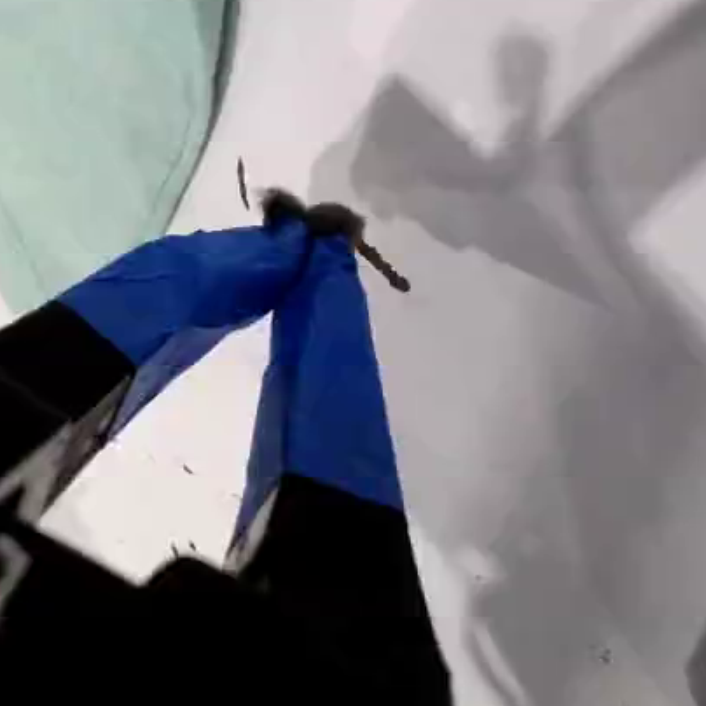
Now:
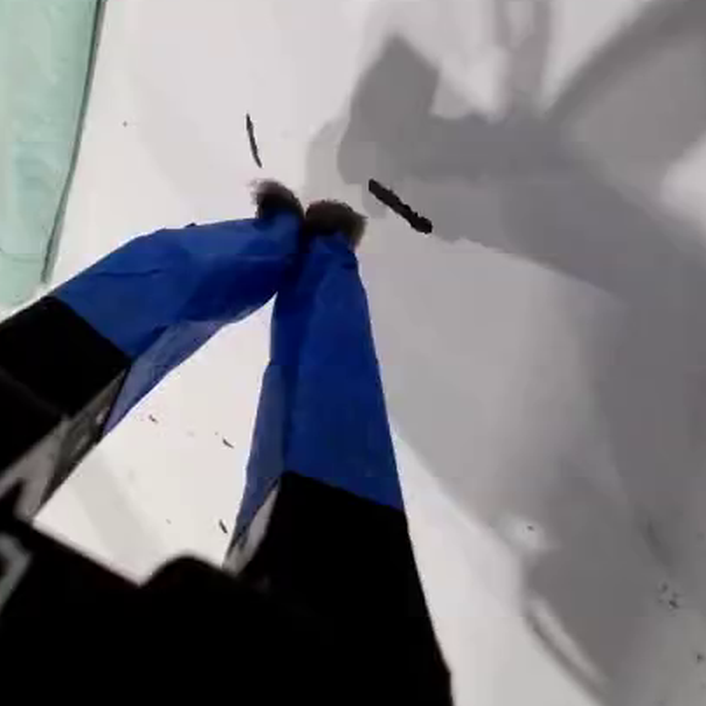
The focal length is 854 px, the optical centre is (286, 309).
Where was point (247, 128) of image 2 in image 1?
[238, 171]
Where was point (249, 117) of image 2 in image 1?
[241, 161]
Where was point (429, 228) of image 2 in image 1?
[406, 287]
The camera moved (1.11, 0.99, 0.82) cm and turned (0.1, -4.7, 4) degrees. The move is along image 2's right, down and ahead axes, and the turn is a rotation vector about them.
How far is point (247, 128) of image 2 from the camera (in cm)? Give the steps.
In image 1: (238, 171)
Lens distortion: small
Corrected for the turn = (238, 171) rotated by (-0.1, 4.7, -4) degrees = (299, 174)
Shift in x = 299 − 247 = 52 px
Pixels from centre = 299 − 286 = 13 px
Depth = (focal length × move right − pixels from centre × move ahead) / shift = (854 × 1.11 − 13 × 0.82) / 52 = (947.94 − 10.66) / 52 = 937.28 / 52 = 18.0 cm
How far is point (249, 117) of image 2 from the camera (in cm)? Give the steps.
In image 1: (241, 161)
Lens distortion: small
Corrected for the turn = (241, 161) rotated by (-0.1, 4.7, -4) degrees = (301, 164)
Shift in x = 301 − 249 = 52 px
Pixels from centre = 301 − 286 = 15 px
Depth = (focal length × move right − pixels from centre × move ahead) / shift = (854 × 1.11 − 15 × 0.82) / 52 = (947.94 − 12.3) / 52 = 935.64 / 52 = 18.0 cm
